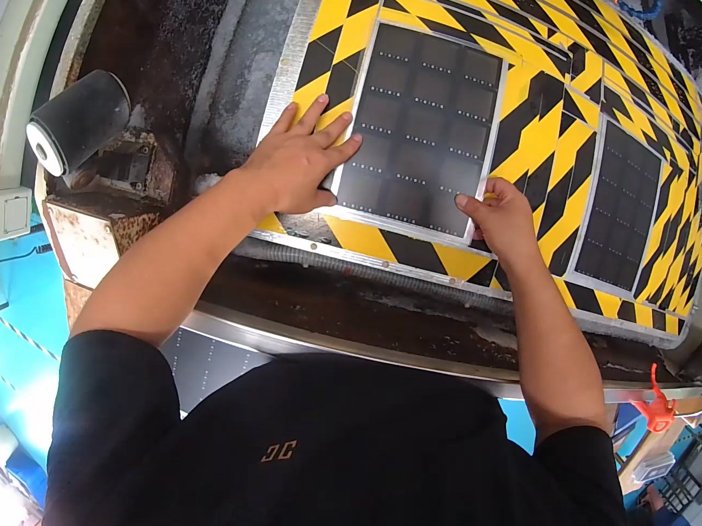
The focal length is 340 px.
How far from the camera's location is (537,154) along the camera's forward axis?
41.0 cm

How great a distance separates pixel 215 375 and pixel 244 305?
118mm

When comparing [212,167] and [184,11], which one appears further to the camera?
[212,167]

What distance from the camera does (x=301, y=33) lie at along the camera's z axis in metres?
0.370

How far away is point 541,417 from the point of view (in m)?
0.310

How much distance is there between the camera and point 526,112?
1.310ft

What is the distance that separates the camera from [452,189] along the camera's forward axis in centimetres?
41.5

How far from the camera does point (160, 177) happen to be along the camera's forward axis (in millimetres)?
354

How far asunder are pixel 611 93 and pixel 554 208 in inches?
10.00

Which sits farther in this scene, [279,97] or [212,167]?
[212,167]

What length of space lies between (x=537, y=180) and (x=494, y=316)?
328 millimetres

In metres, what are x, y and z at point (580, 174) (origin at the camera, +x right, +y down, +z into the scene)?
(0.359, -0.132, 0.417)

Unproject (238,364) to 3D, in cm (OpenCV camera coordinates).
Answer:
(-15.6, 14.5, 43.7)

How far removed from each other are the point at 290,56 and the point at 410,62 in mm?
160

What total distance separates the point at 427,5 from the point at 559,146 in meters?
0.281

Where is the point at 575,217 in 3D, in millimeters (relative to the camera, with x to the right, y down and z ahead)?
(350, -66, 431)

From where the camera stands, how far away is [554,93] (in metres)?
0.389

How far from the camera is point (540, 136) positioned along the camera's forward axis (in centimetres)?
40.4

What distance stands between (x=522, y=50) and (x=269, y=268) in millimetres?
567

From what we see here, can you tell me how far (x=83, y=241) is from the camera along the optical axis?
0.899 feet
